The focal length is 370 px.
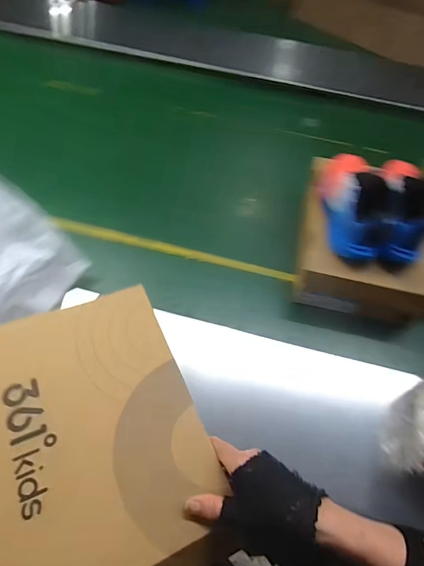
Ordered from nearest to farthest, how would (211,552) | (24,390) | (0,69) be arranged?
(211,552)
(24,390)
(0,69)

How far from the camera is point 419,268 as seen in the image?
62.3cm

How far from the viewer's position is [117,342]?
0.457 m

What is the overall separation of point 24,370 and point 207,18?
7.998ft

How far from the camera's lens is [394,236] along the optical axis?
585mm

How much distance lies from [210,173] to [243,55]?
5.688ft

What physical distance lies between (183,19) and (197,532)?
255.1 cm

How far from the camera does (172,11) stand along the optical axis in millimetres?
2144

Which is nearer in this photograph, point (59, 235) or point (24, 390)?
point (24, 390)

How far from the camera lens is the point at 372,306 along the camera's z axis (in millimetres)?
668

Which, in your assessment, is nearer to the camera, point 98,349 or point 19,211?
point 98,349

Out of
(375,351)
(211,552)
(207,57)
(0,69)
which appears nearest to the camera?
(211,552)

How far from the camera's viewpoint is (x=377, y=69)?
4.961 feet

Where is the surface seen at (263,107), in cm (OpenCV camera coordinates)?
(14.5, -49.2, 103.2)

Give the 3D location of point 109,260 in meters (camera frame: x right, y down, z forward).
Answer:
(-0.199, -0.044, 0.712)

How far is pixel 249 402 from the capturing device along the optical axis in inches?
25.60

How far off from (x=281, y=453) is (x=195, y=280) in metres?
0.348

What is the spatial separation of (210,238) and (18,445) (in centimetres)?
52.3

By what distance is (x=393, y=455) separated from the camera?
58.5 cm

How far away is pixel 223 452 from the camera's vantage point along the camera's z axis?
15.55 inches

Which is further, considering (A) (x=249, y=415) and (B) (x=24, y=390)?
(A) (x=249, y=415)

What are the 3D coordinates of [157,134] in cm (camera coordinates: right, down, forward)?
(-11.1, -30.1, 74.5)

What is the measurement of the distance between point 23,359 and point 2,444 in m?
0.088
